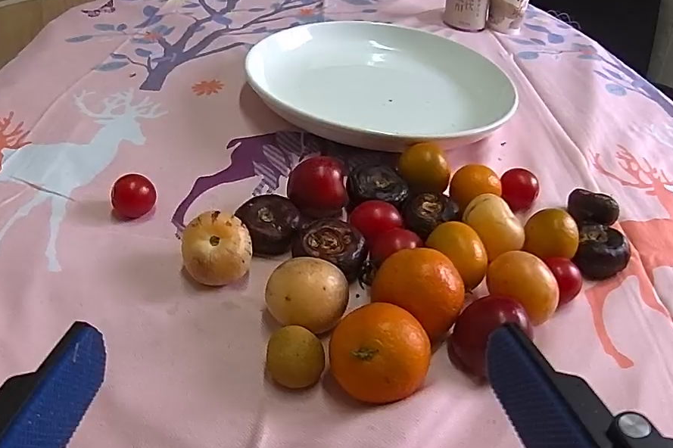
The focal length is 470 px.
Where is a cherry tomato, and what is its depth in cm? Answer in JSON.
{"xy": [315, 182], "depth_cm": 29.0}
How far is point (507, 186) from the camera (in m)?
0.309
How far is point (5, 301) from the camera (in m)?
0.233
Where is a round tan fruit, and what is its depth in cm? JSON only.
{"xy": [218, 250], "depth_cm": 24.6}
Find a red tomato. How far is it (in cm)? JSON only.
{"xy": [134, 193], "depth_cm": 29.4}
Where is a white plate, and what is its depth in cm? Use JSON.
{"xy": [361, 83], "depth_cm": 45.1}
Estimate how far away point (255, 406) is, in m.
0.199
